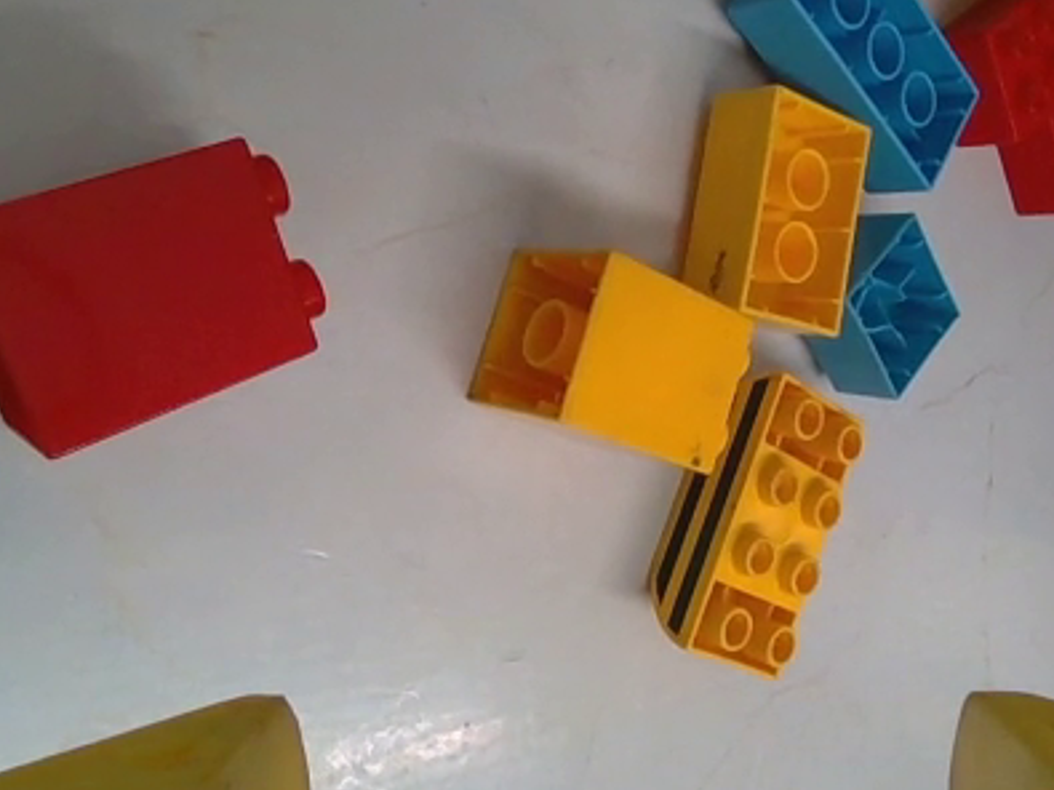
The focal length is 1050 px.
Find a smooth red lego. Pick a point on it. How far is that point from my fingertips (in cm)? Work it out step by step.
Where the fingertips would meet: at (627, 749), depth ~ 9.4 cm
Smooth red lego: at (137, 292), depth ~ 13.5 cm
Forward = object depth - fingertip depth = 13.5 - 9.4 = 4.1 cm
Right of the fingertips ~ -6.3 cm
Down from the fingertips ~ -4.3 cm
Distance = sqrt(forward**2 + right**2 + down**2) = sqrt(4.1**2 + (-6.3)**2 + (-4.3)**2) = 8.7 cm
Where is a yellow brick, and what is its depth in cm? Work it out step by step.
Position in the image: (783, 158)
Edge pixels: (758, 318), (796, 95)
Size in pixels = sqrt((796 - 758)**2 + (318 - 95)**2) = 226 px
True size ~ 4.8 cm
Depth = focal length * true size / size in pixels = 1050 * 4.8 / 226 = 22.3 cm
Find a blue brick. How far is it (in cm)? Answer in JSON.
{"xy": [825, 6], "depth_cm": 22.5}
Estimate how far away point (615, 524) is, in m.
0.23
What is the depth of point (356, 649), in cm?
19.3
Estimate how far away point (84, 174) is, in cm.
15.8
